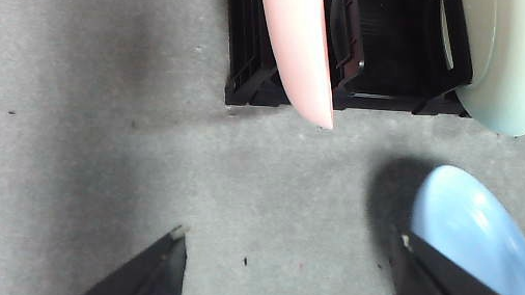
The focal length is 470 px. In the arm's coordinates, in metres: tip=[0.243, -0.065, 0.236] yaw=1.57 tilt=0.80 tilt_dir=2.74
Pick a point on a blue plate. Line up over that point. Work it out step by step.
Blue plate: at (460, 217)
Spot straight below the gripper: (167, 281)
Gap right in the image ≈ 0.239 m
Gap up in the image ≈ 0.055 m
Image right, in the arm's axes = (cos(yaw), sin(yaw)) = (cos(1.57), sin(1.57)) = (0.001, 1.000)
Image up, in the arm's axes = (-sin(yaw), cos(yaw)) = (-1.000, 0.001)
Move = gap right · image right + gap up · image up = 0.239 · (0.001, 1.000) + 0.055 · (-1.000, 0.001) = (-0.055, 0.239) m
New position = tip + move = (0.243, -0.065) + (-0.055, 0.239) = (0.188, 0.174) m
Length of the move = √((-0.055)² + 0.239²) = 0.245 m
Lined up to begin with (within 0.02 m)? 0.245 ≥ 0.02, so no
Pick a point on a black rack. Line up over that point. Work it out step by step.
Black rack: at (392, 63)
Spot straight below the gripper: (167, 281)
Gap right in the image ≈ 0.175 m
Gap up in the image ≈ 0.184 m
Image right, in the arm's axes = (cos(yaw), sin(yaw)) = (cos(1.57), sin(1.57)) = (0.001, 1.000)
Image up, in the arm's axes = (-sin(yaw), cos(yaw)) = (-1.000, 0.001)
Move = gap right · image right + gap up · image up = 0.175 · (0.001, 1.000) + 0.184 · (-1.000, 0.001) = (-0.184, 0.175) m
New position = tip + move = (0.243, -0.065) + (-0.184, 0.175) = (0.059, 0.110) m
Length of the move = √((-0.184)² + 0.175²) = 0.254 m
Lined up to begin with (within 0.02 m)? 0.254 ≥ 0.02, so no
